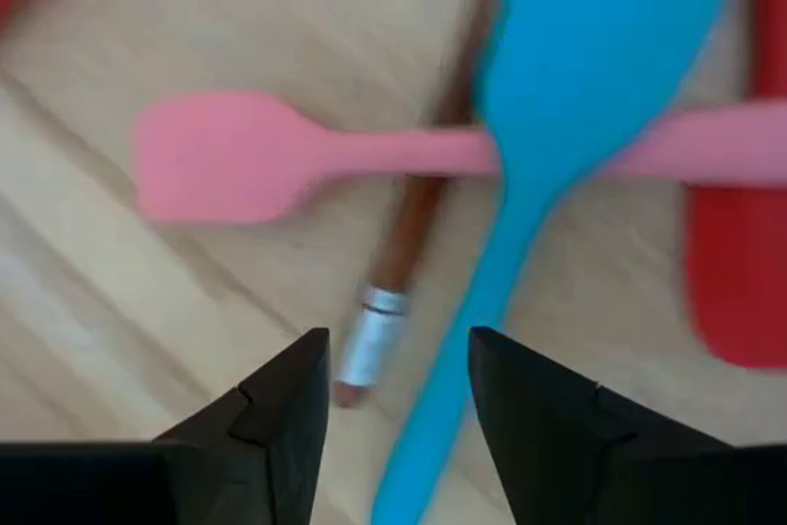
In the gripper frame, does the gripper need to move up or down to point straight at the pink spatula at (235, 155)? Up
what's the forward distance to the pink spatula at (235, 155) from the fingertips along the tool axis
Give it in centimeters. 5.2 centimeters
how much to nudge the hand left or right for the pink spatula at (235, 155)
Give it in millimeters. 46 millimeters left
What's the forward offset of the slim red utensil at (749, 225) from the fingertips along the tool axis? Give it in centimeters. 1.3 centimeters
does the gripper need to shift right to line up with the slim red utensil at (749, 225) Yes
